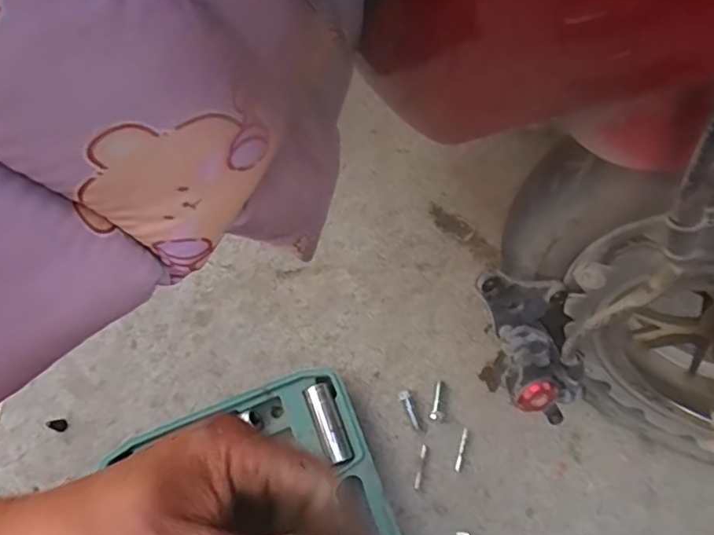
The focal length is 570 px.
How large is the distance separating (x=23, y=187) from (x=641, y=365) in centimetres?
51.6

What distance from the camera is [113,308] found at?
0.725ft

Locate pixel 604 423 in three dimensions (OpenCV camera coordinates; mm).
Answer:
(258, 162, 583)

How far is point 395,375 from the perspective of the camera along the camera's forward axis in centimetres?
61.0

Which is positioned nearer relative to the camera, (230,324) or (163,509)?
(163,509)

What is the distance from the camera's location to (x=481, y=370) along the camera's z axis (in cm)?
60.7

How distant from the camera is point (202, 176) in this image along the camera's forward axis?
19.8cm

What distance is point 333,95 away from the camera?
0.376 meters

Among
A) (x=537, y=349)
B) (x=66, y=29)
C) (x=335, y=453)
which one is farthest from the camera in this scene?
(x=335, y=453)

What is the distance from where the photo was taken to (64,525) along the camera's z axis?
0.200m

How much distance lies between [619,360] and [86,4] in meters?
0.460

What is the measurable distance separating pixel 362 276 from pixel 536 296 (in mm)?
239

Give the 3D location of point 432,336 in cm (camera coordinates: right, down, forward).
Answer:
(8.4, 7.7, 62.5)

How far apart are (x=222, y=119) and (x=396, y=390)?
18.09 inches

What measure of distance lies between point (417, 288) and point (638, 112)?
36.5 centimetres

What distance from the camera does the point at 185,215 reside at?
0.206 m

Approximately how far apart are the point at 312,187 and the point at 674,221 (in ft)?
0.768

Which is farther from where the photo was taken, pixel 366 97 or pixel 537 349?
pixel 366 97

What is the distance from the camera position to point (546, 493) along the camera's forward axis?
1.834ft

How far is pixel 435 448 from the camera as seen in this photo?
57.9 centimetres

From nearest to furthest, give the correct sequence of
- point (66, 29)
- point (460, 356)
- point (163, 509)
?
point (66, 29), point (163, 509), point (460, 356)

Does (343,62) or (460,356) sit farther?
(460,356)

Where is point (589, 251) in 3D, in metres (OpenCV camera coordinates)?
(0.173, -0.012, 0.417)
